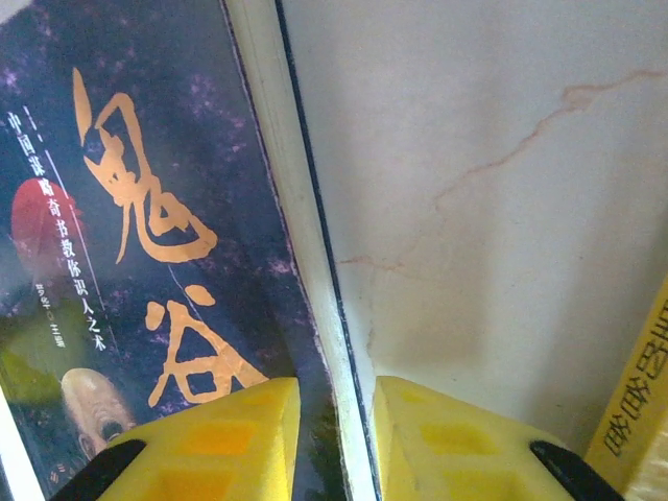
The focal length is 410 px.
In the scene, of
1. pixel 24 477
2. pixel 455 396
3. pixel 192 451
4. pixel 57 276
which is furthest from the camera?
pixel 24 477

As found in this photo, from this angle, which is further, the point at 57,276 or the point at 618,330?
the point at 57,276

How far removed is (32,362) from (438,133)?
148 millimetres

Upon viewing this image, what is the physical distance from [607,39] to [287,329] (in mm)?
76

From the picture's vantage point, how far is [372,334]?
9.5 centimetres

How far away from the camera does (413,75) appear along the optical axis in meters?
0.076

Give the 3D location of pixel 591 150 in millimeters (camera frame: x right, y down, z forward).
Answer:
(43, -17, 67)

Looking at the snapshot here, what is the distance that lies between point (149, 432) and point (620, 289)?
8.4cm

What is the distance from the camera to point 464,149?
76 millimetres

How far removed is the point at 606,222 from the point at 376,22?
5.5cm

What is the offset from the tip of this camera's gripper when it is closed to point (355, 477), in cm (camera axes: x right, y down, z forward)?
(0.5, 2.5, 1.2)

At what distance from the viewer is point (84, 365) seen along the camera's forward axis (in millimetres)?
122

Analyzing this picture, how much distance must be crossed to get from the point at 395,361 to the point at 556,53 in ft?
0.223

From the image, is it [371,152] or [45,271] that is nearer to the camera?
[371,152]

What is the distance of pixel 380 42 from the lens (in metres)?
0.077

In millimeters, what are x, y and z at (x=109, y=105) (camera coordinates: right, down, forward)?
(-48, -31, 88)

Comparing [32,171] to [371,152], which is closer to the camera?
[371,152]

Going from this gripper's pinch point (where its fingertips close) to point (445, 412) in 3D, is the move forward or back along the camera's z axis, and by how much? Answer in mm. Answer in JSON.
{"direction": "back", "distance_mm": 21}

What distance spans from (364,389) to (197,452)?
4.5cm

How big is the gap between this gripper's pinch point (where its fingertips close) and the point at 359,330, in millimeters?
16

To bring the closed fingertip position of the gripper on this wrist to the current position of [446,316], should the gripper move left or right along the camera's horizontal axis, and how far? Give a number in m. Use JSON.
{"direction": "right", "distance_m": 0.023}

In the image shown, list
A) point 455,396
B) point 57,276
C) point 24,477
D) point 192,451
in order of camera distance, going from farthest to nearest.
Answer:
point 24,477 > point 57,276 > point 455,396 > point 192,451

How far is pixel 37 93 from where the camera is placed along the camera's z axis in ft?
0.313

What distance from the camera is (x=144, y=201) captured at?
9.2 centimetres

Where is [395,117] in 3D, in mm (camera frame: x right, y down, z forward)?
(12, -26, 80)

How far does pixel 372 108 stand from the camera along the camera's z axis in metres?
0.081

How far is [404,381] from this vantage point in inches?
3.38
